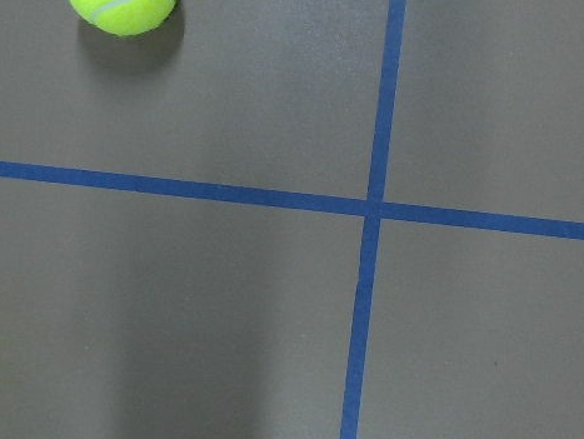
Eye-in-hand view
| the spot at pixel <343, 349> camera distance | 34.8 centimeters |
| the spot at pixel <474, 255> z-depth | 34.9 centimeters |
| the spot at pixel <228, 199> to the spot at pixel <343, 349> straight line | 11.6 centimeters |
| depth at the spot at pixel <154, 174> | 35.9 centimeters |
